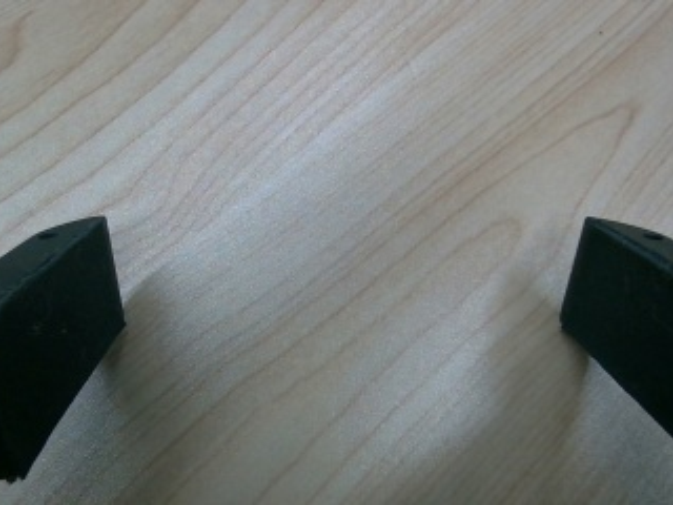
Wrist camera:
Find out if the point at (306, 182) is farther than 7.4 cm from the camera Yes
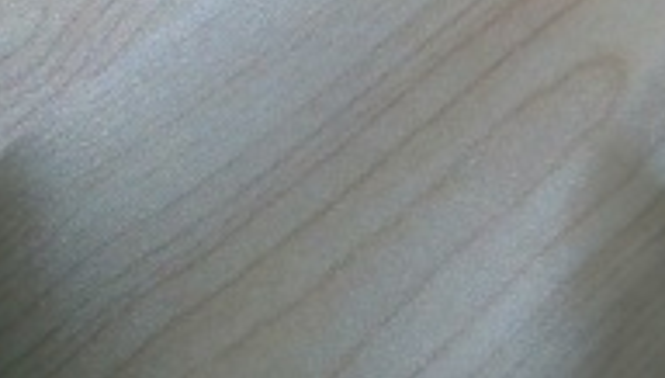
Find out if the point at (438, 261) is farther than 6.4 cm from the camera Yes
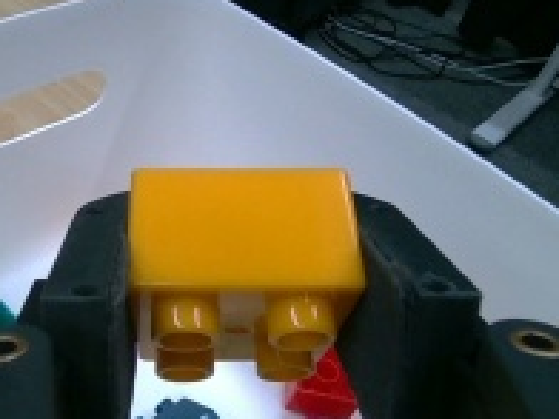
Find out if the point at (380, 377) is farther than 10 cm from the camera No
